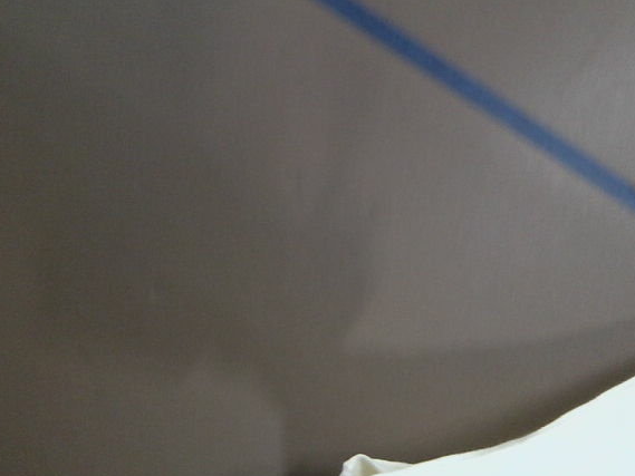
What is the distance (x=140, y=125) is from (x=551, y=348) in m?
0.20

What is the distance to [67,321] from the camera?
0.663ft

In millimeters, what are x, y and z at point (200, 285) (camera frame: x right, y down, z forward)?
(-47, 19, 209)

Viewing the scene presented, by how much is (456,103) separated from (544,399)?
13.4 centimetres

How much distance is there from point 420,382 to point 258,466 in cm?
7.4

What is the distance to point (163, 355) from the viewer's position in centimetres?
20.6

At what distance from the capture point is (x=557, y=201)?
0.738 ft

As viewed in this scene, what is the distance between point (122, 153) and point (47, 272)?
5.5cm

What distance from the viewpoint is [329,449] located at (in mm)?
211

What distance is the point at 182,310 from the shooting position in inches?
8.19

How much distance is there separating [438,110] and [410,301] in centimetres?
8.2

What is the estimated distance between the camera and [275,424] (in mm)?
209

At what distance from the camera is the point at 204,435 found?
206 mm

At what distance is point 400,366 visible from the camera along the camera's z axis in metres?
0.22

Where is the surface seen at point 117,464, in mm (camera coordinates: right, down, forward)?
(-77, 88, 201)

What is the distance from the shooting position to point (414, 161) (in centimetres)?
21.9

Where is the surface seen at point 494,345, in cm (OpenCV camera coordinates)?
(7.6, 4.6, 22.1)

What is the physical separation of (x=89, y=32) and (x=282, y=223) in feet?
0.36
